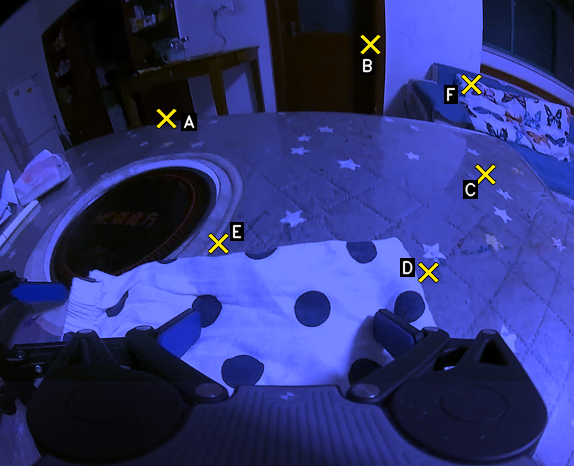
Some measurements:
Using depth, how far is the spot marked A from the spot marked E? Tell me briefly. Close to 2.53 metres.
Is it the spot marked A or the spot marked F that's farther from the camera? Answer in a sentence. The farther one is the spot marked A.
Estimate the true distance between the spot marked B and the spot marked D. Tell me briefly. Approximately 2.17 metres.
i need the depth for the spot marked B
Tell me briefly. 1.54 metres, roughly.
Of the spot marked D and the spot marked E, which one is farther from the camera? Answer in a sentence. That would be the spot marked E.
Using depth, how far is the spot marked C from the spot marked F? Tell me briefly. Around 1.70 metres.
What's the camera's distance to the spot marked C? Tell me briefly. About 0.28 metres from the camera.
